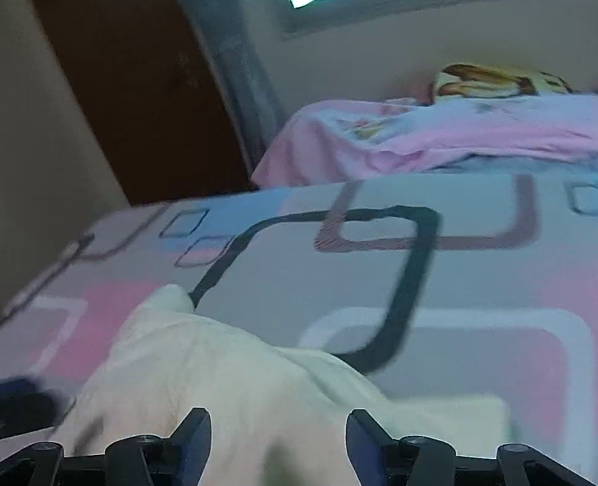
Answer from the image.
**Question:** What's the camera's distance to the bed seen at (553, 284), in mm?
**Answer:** 382 mm

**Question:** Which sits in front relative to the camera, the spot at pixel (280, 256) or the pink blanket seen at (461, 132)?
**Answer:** the spot at pixel (280, 256)

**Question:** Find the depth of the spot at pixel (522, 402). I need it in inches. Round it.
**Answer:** 11 in

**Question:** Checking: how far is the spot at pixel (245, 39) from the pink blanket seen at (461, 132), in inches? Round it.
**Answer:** 49 in

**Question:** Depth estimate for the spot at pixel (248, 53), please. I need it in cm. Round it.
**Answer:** 175 cm

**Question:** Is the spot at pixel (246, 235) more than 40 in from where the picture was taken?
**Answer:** no

